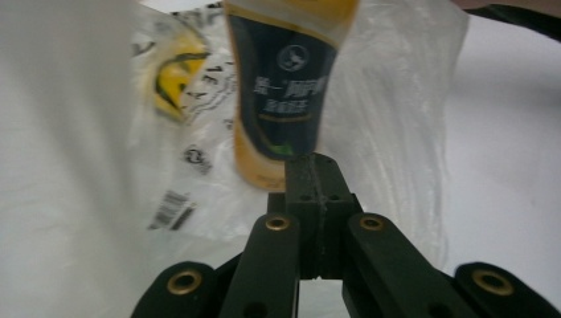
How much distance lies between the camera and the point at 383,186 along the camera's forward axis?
20.5 cm

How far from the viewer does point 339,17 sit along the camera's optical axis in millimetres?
115

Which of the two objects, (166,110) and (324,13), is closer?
(324,13)

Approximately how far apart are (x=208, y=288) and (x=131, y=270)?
12.8 cm

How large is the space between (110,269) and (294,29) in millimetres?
154

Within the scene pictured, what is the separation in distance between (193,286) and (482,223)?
20.0 cm

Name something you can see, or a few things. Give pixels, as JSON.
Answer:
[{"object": "film", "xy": [397, 133]}]

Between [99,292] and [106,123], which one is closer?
[99,292]

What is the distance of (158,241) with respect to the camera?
0.168 metres

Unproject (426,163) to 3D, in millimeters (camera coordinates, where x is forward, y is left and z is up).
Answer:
(218, -111, -3)

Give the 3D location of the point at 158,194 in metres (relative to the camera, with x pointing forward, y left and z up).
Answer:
(0.182, 0.078, -0.022)

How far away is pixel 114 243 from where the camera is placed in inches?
6.42

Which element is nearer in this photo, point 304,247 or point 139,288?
point 304,247

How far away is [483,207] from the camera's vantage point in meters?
0.196

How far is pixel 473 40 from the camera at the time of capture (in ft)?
1.180

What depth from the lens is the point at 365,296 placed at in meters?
0.064

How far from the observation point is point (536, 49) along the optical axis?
14.10 inches

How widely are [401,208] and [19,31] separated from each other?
397 millimetres
